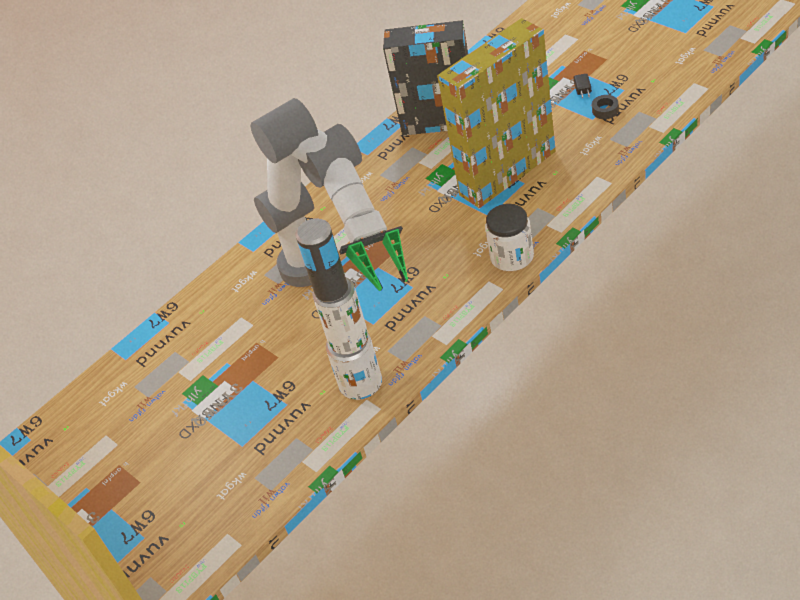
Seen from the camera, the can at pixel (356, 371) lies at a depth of 6.4 feet.
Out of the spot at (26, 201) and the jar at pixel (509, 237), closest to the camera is the jar at pixel (509, 237).
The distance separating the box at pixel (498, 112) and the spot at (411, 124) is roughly 1.0 feet.
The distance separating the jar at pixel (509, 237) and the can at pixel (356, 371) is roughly 1.2 feet.
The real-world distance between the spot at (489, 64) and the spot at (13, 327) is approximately 5.4 feet.
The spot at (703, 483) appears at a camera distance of 8.3 feet.
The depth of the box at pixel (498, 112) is 7.1 feet.
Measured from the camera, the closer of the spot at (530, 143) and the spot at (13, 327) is the spot at (530, 143).
